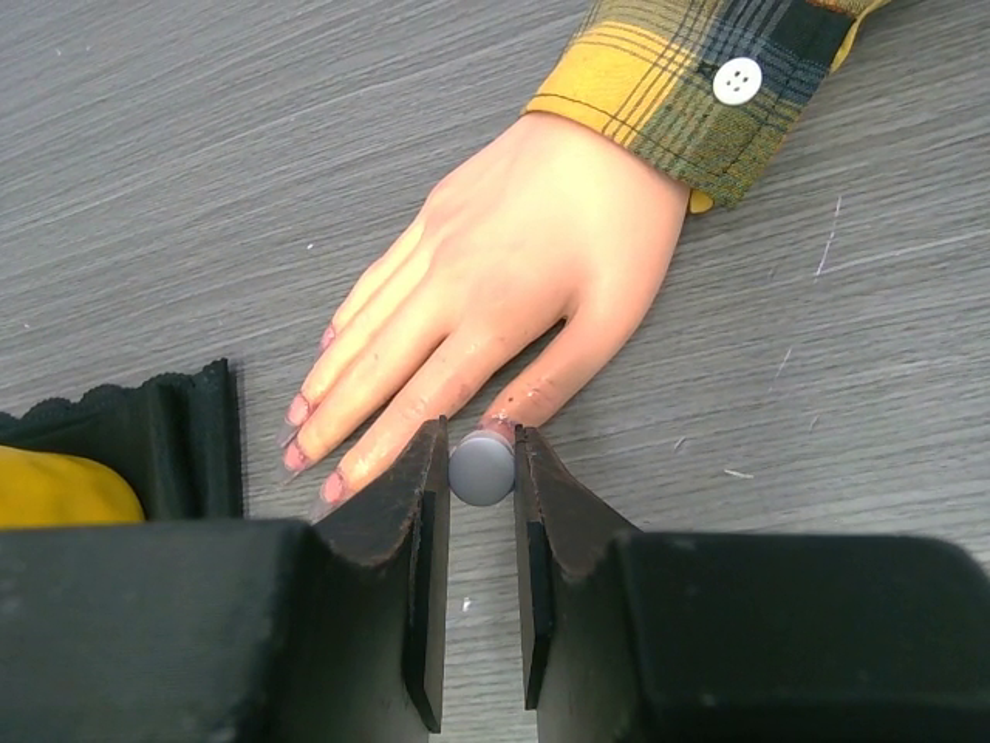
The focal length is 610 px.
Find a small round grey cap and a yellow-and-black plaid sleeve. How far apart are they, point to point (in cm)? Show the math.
Small round grey cap: pixel (483, 463), depth ≈ 13.2 cm
Yellow-and-black plaid sleeve: pixel (634, 76), depth ≈ 17.5 cm
Offset in the image plane ≈ 11.4 cm
Depth offset = 17.5 - 13.2 = 4.3 cm
Total distance = sqrt(offset in the image plane^2 + depth offset^2) = sqrt(11.4^2 + 4.3^2) = 12.2 cm
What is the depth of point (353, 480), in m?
0.20
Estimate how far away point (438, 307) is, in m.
0.19
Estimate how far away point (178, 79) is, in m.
0.29
